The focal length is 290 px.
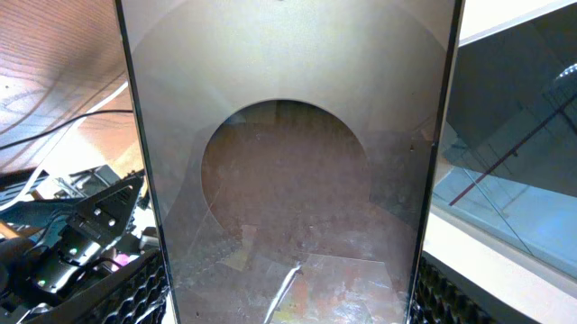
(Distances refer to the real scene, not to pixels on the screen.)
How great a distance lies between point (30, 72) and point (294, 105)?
1.385 feet

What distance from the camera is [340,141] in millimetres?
78

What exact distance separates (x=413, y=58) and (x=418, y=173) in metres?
0.030

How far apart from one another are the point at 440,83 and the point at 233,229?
0.225ft

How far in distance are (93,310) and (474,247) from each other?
45.15 inches

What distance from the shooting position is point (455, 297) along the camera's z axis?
7.3 cm

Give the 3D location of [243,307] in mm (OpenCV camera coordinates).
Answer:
(-15, 47, 95)

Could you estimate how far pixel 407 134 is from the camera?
76 millimetres

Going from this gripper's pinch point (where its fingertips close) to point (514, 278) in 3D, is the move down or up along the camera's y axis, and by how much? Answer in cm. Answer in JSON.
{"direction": "down", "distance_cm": 31.2}

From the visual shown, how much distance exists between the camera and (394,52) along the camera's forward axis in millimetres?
70

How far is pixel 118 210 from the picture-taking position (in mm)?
368

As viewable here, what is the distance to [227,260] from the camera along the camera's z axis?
0.294ft

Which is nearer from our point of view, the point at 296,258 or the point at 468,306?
the point at 468,306

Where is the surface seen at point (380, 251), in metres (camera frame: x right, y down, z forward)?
(0.027, 0.027, 0.088)

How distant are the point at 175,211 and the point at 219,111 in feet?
0.108

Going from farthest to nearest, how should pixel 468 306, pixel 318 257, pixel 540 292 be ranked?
1. pixel 540 292
2. pixel 318 257
3. pixel 468 306

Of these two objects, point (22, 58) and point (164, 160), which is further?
point (22, 58)

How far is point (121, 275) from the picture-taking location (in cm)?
7.4

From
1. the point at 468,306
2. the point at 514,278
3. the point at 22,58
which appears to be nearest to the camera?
the point at 468,306

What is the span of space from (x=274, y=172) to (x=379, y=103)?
0.107 ft

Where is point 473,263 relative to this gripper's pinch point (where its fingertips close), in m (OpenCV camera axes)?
(0.614, 0.305, 0.878)

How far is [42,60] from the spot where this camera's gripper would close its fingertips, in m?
0.416

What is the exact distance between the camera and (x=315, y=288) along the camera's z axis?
0.092m

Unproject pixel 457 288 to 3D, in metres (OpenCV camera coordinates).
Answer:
(0.041, 0.031, 0.072)

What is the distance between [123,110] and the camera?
0.653 m

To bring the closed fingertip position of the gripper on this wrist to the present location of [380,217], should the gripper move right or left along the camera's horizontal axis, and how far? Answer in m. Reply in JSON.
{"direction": "right", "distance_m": 0.027}

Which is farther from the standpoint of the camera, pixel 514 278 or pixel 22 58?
pixel 514 278
